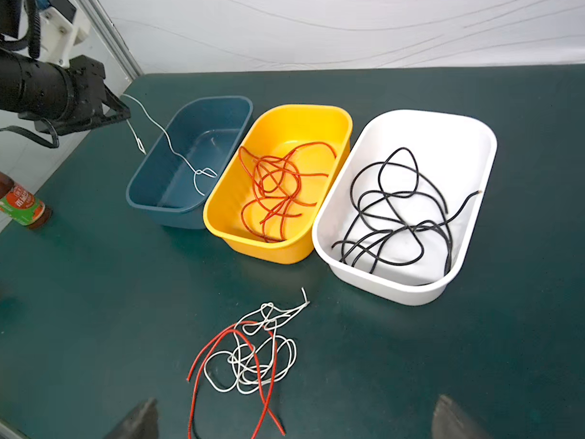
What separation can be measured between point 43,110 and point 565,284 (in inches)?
22.65

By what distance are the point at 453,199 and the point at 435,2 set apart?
0.334m

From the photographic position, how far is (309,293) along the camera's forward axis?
0.410 meters

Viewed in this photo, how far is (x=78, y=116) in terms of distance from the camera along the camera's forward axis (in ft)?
1.201

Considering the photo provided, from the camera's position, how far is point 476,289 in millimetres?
365

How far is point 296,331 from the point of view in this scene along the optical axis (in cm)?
38.5

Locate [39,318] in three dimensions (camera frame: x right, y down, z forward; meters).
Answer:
(-0.396, 0.145, 0.489)

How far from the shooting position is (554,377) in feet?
0.992

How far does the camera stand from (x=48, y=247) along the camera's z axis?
0.580 meters

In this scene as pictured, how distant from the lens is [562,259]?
36.3 cm

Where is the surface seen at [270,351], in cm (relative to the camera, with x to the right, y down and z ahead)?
(-2.6, 14.7, 37.8)

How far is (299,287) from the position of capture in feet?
1.371

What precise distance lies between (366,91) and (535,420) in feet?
1.694

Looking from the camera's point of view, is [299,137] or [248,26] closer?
[299,137]

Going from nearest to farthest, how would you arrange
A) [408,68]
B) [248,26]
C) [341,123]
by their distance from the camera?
[341,123], [408,68], [248,26]

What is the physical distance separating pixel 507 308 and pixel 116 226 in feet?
1.946

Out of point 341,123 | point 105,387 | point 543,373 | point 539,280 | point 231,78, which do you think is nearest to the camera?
point 543,373

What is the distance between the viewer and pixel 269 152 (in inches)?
22.45

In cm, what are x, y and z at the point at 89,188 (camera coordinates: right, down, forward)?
(-41.6, -5.8, 65.4)

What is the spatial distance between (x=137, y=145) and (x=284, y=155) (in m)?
0.353

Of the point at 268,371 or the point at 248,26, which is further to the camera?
the point at 248,26

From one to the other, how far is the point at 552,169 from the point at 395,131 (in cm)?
20.5

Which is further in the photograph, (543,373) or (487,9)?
(487,9)
